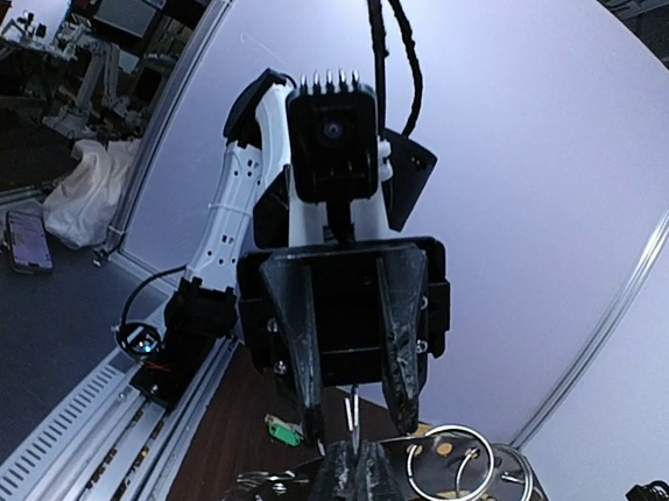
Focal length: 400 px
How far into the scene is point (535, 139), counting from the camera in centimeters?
65.7

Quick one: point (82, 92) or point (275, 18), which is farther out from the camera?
point (82, 92)

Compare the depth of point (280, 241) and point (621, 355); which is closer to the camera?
point (280, 241)

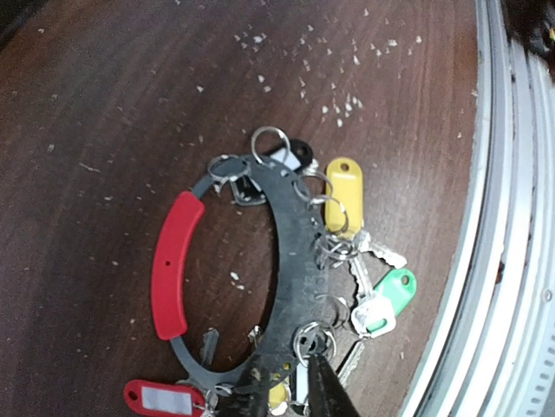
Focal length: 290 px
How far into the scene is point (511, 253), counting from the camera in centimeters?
17.5

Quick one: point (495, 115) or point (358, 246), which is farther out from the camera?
point (495, 115)

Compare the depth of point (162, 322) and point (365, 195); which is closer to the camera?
point (162, 322)

